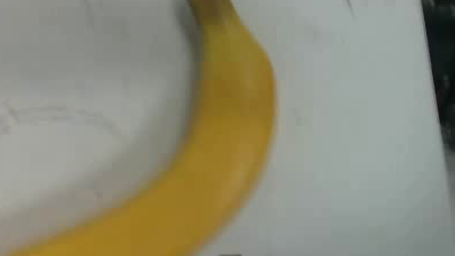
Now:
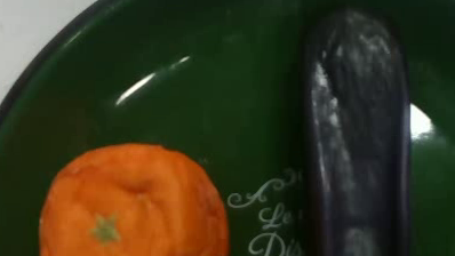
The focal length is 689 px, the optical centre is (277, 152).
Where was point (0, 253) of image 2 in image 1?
out of view
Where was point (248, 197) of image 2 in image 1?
out of view
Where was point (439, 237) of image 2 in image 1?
out of view
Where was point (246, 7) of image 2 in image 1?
out of view
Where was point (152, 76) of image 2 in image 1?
out of view
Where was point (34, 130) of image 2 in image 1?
out of view
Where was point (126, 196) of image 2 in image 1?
out of view
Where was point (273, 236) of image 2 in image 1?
out of view
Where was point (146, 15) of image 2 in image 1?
out of view
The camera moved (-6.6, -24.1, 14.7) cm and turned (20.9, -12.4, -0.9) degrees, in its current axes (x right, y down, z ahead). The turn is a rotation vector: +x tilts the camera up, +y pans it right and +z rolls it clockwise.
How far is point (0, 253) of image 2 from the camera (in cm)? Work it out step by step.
Match in image 1: out of view, so can't triangulate
Depth ≈ 23.3 cm
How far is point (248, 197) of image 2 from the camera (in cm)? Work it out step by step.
Match in image 1: out of view, so can't triangulate
Depth ≈ 25.1 cm
